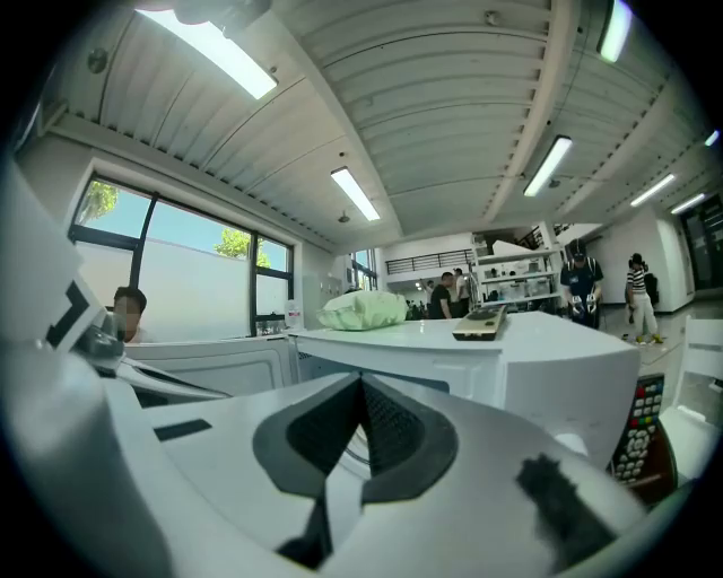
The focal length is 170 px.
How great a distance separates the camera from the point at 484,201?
8.604ft

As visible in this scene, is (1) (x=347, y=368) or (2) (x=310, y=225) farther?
(2) (x=310, y=225)

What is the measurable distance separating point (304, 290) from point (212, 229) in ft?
6.139

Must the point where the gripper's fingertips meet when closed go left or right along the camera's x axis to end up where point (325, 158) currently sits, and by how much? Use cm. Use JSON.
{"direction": "left", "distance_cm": 44.2}

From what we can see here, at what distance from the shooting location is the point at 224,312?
6.694 feet

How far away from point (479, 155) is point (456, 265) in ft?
9.882

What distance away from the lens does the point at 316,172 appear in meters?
1.905

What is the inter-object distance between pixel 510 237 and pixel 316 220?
4.718 m

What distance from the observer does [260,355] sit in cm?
26.7

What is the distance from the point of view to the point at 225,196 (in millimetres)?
1746

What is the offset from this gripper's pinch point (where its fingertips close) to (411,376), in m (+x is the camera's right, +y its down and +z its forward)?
(0.055, 0.034, 0.050)

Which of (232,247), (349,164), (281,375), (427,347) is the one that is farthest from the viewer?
(232,247)

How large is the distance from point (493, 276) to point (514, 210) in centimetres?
150.8

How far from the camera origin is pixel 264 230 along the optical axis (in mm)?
2625

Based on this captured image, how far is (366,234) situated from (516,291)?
346.7cm

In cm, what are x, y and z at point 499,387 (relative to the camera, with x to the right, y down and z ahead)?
(9.5, 6.9, 9.0)

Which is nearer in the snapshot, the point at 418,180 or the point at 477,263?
the point at 418,180

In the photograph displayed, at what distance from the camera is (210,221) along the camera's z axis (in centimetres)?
186.6

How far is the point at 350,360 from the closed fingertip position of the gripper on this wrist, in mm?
112

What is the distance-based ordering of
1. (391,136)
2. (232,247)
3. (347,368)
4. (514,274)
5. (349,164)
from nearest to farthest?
(347,368), (391,136), (349,164), (232,247), (514,274)

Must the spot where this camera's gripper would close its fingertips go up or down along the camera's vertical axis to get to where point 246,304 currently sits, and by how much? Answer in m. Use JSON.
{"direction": "down", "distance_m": 0.185}

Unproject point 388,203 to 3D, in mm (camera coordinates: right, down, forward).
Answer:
(381, -1351, 2506)

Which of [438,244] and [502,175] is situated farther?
[438,244]

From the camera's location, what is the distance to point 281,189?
2.111 meters

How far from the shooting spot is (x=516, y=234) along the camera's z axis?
345.4 cm

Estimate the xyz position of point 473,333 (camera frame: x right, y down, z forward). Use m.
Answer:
(0.099, 0.040, 0.135)

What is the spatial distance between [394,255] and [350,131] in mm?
3743
